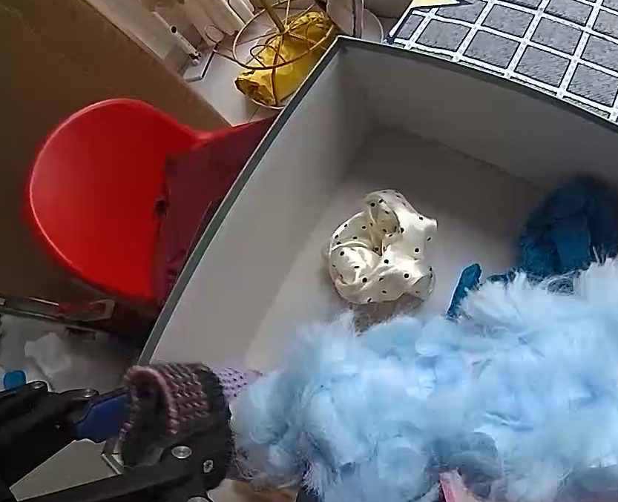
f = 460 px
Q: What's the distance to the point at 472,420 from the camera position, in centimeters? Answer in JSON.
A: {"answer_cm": 8.5}
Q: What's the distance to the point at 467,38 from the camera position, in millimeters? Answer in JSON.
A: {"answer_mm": 332}
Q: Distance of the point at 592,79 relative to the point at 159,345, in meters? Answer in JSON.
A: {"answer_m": 0.345}
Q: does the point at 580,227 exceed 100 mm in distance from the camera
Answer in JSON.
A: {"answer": true}
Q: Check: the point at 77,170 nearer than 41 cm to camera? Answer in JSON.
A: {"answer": false}
